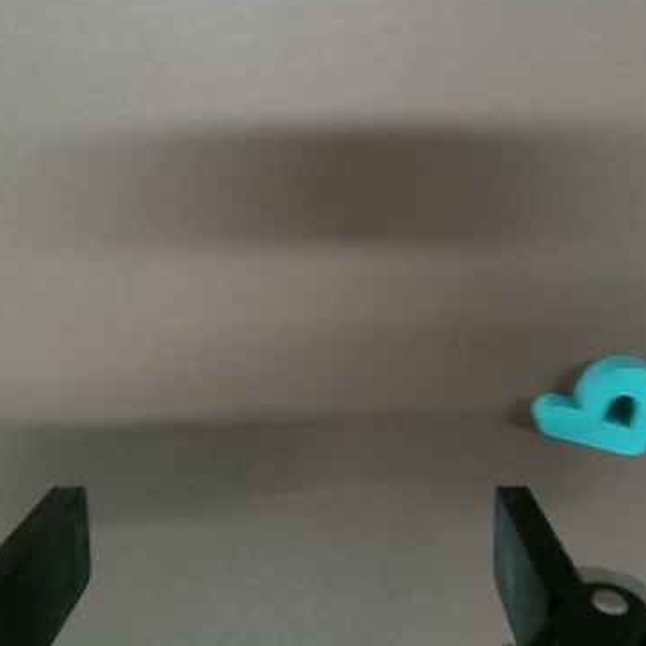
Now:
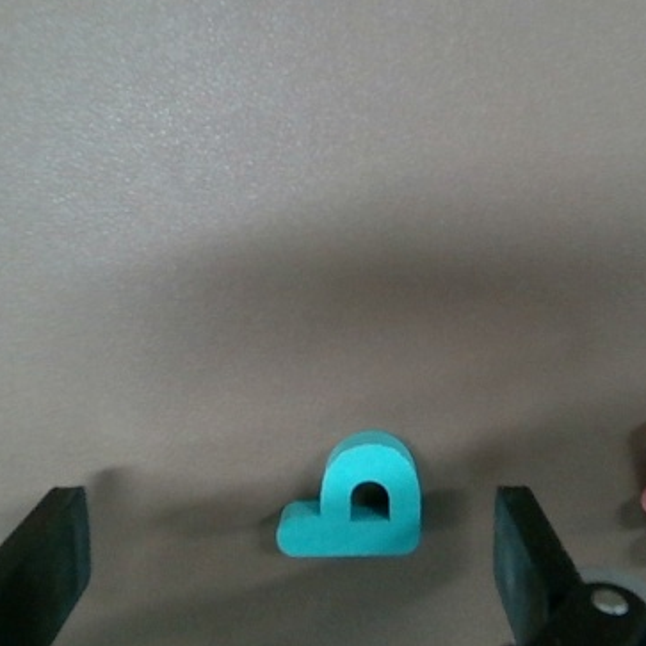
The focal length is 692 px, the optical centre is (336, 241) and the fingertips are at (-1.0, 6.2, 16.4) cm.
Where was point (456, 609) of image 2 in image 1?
[627, 507]
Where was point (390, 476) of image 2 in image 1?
out of view
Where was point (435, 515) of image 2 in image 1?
out of view
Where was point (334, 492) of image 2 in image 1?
[597, 396]
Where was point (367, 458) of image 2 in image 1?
[633, 378]
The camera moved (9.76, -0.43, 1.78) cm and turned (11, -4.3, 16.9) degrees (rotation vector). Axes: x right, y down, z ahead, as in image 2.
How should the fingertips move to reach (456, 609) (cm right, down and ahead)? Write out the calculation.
Same point in image 1: (627, 507)
Lens distortion: small
Corrected for the turn = (627, 507) rotated by (-11, 4.3, -16.9) degrees = (815, 565)
Parallax in x = 815 - 456 = 359 px
Pixels from centre = 815 - 336 = 479 px
Depth = (focal length * move right - pixels from centre * move ahead) / parallax = (692 * 9.76 - 479 * 1.78) / 359 = (6753.92 - 852.62) / 359 = 5901.3 / 359 = 16.4 cm
Right of the camera = (x - centre x) * depth / focal length = (456 - 336) * 16.4 / 692 = 2.8 cm
Down from the camera = (y - centre y) * depth / focal length = (609 - 241) * 16.4 / 692 = 8.7 cm
Offset = (right, down, depth) - fingertips = (2.8, 8.7, 16.4) - (-1.0, 6.2, 16.4) = (3.8, 2.5, 0.0) cm
Is that point where the fingertips would close? no
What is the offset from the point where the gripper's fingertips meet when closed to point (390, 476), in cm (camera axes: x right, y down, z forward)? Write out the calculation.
Same point in image 1: out of view, so can't triangulate
Estimated depth: about 15.1 cm
Right of the camera = (x - centre x) * depth / focal length = (390 - 336) * 15.1 / 692 = 1.2 cm
Down from the camera = (y - centre y) * depth / focal length = (476 - 241) * 15.1 / 692 = 5.1 cm
Offset = (right, down, depth) - fingertips = (1.2, 5.1, 15.1) - (-1.0, 6.2, 16.4) = (2.2, -1.1, -1.3) cm
Is that point where the fingertips would close? maybe
